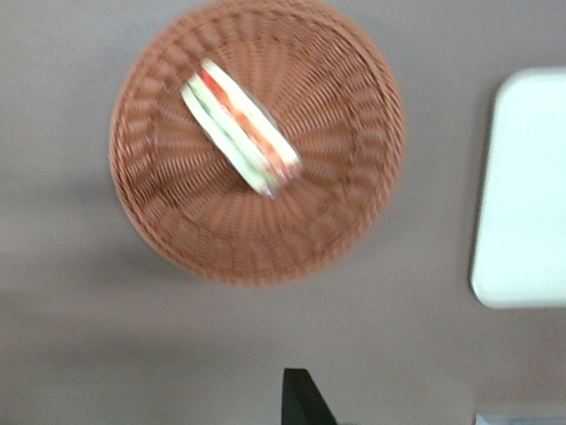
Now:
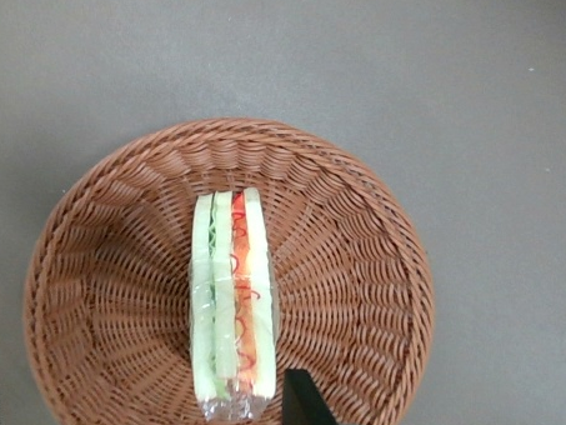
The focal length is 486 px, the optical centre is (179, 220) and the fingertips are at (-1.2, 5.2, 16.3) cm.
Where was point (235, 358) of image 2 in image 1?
[261, 154]
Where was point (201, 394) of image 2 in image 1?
[256, 183]
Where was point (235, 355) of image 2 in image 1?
[259, 152]
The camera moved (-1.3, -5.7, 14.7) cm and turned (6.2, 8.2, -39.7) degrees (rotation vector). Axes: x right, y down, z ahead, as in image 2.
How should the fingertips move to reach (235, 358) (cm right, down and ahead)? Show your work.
In image 1: (261, 154)
Lens distortion: small
With the camera's turn undone = (261, 154) rotated by (-6.2, -8.2, 39.7) degrees = (201, 247)
Shift in y = 247 - 358 = -111 px
Pixels from centre = 247 - 220 = 27 px
Depth = (focal length · move down - pixels from centre · move ahead) / shift = (486 · (-5.7) - 27 · 14.7) / (-111) = (-2770.2 - 396.9) / (-111) = -3167.1 / (-111) = 28.5 cm
Right of the camera = (x - centre x) · depth / focal length = (235 - 179) · 28.5 / 486 = 3.3 cm
Down from the camera = (y - centre y) · depth / focal length = (358 - 220) · 28.5 / 486 = 8.1 cm
From the fingertips = (right, down, depth) - fingertips = (3.3, 8.1, 28.5) - (-1.2, 5.2, 16.3) = (4.5, 2.9, 12.2) cm
Would closing now pinch that exact spot? no
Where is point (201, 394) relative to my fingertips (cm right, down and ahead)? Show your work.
In image 1: (256, 183)
Lens distortion: small
With the camera's turn undone = (256, 183) rotated by (-6.2, -8.2, 39.7) degrees = (180, 266)
Shift in y = 266 - 394 = -128 px
Pixels from centre = 266 - 220 = 46 px
Depth = (focal length · move down - pixels from centre · move ahead) / shift = (486 · (-5.7) - 46 · 14.7) / (-128) = (-2770.2 - 676.2) / (-128) = -3446.4 / (-128) = 26.9 cm
Right of the camera = (x - centre x) · depth / focal length = (201 - 179) · 26.9 / 486 = 1.2 cm
Down from the camera = (y - centre y) · depth / focal length = (394 - 220) · 26.9 / 486 = 9.6 cm
From the fingertips = (right, down, depth) - fingertips = (1.2, 9.6, 26.9) - (-1.2, 5.2, 16.3) = (2.4, 4.4, 10.6) cm
Would closing now pinch that exact spot? no
